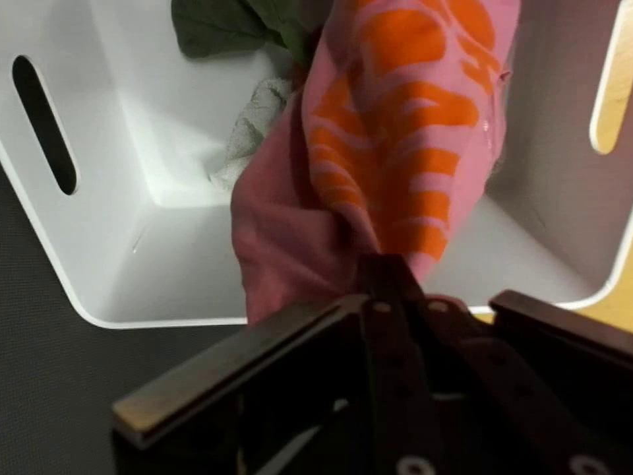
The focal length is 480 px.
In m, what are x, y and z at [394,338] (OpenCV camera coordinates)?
(0.017, 0.022, 0.104)

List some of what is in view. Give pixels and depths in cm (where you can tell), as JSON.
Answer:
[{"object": "dark green cloth", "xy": [217, 27], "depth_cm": 36.6}, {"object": "pale cloth", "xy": [256, 119], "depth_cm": 40.5}, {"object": "shirt", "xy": [402, 132]}]

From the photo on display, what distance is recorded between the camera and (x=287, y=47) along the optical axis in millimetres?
366

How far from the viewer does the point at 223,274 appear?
1.350 ft

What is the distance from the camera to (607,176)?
31.4 centimetres

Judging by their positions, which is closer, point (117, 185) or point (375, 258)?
point (375, 258)

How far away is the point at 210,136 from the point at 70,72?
0.125 metres

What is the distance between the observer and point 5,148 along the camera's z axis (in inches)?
11.42

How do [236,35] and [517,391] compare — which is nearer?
[517,391]

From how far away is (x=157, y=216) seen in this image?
0.473m

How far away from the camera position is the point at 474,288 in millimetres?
374

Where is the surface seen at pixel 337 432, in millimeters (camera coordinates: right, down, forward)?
(4, 35, 87)

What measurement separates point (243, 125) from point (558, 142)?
25.3cm

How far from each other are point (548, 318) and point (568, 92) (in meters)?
0.292

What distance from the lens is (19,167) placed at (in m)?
0.302

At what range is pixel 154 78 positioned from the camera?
1.365 feet

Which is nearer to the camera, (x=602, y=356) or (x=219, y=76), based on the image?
(x=602, y=356)

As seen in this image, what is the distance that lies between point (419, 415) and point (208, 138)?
402 mm
